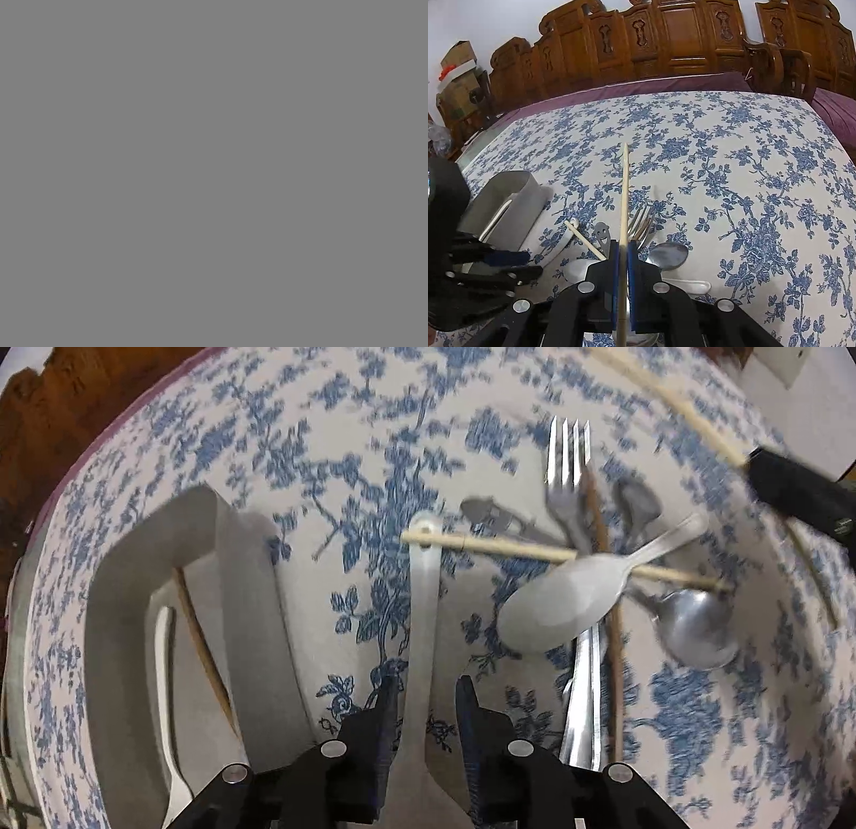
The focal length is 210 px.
The range offset of the point at 579,92 beyond the point at 765,226 is 1015 mm.
From the point at 579,92 to the point at 500,263 it is 1241 mm.
The point at 638,173 is at a depth of 313 mm.
Along the camera's viewing axis, the point at 638,122 is 446 mm out.
The picture puts the point at 704,87 at a depth of 851 mm.
In this image, the depth of the point at 500,263 is roughly 168 mm.
